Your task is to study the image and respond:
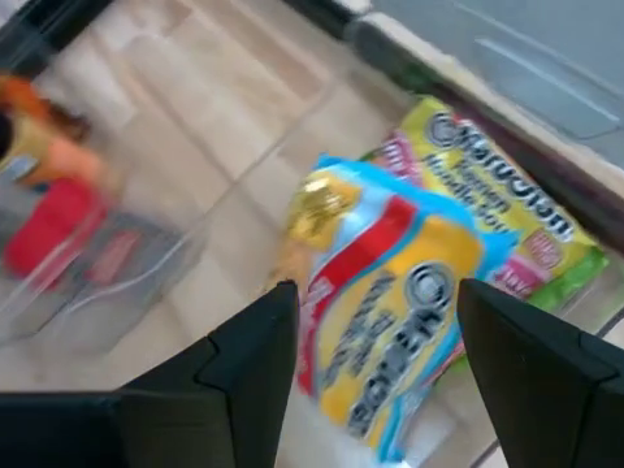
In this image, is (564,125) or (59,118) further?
(59,118)

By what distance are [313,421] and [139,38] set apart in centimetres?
39.0

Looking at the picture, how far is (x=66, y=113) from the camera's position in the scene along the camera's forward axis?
0.396 meters

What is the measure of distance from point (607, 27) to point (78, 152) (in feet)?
1.260

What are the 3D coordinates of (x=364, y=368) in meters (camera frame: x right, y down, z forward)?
(0.025, 0.063, 0.197)

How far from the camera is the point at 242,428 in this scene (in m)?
0.068

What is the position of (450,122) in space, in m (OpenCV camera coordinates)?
(0.078, -0.062, 0.232)

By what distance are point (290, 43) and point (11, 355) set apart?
1.124ft

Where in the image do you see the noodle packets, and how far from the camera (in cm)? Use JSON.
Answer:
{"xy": [421, 312], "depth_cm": 18.5}

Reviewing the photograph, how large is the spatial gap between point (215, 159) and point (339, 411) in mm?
221

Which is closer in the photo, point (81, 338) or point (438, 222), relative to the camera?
point (438, 222)

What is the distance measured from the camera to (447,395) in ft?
0.761

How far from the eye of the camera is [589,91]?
157 mm

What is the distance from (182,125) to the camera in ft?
1.218

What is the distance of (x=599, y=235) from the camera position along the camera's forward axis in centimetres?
21.9

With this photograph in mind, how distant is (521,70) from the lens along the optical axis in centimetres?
17.6

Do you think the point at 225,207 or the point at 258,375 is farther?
the point at 225,207

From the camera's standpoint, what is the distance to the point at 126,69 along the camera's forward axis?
1.381ft
